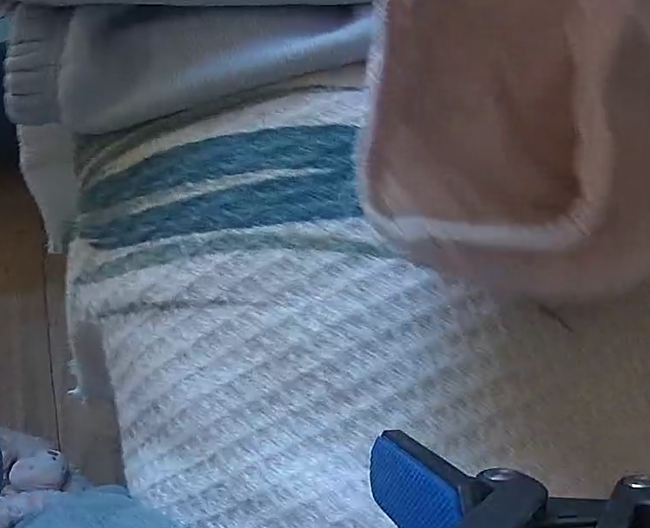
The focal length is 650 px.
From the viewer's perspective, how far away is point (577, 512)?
0.296 ft

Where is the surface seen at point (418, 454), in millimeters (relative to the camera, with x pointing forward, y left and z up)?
(131, -20, -39)

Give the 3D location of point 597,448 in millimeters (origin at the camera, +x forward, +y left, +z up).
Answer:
(203, -96, -60)

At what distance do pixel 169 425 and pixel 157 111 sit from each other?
0.13 metres

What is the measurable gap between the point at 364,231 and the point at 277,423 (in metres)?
0.07

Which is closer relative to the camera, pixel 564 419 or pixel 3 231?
pixel 564 419

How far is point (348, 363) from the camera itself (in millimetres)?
214

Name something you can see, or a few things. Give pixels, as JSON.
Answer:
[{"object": "pink garment", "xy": [530, 73]}]

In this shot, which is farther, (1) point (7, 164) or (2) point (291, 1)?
(1) point (7, 164)

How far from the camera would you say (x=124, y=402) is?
25.4cm

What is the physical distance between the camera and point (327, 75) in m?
0.26

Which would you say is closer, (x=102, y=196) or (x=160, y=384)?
(x=160, y=384)

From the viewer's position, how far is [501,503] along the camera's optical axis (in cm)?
9.3

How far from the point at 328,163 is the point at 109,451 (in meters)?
0.42

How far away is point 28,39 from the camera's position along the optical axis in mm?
256

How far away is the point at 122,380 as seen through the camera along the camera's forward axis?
0.26m

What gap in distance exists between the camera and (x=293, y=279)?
228 mm

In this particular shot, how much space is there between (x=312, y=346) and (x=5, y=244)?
560 mm
